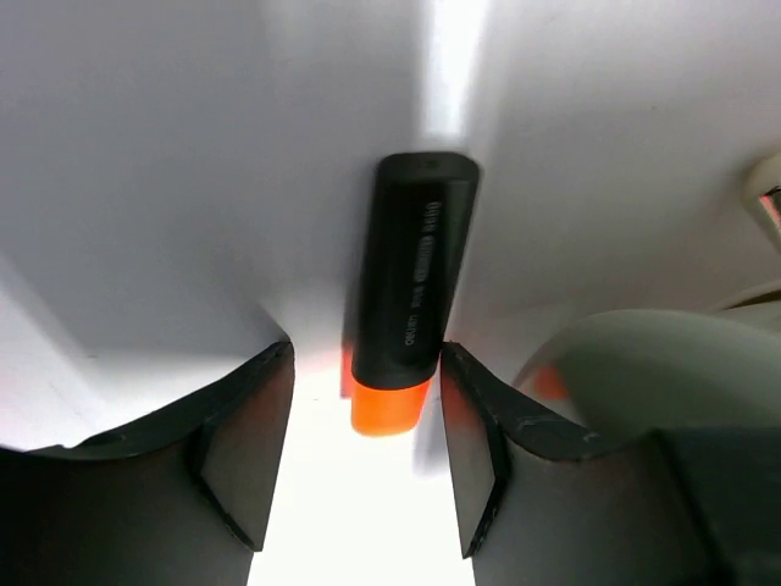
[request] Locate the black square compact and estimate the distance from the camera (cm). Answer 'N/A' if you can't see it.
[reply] N/A
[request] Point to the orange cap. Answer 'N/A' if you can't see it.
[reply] x=388, y=412
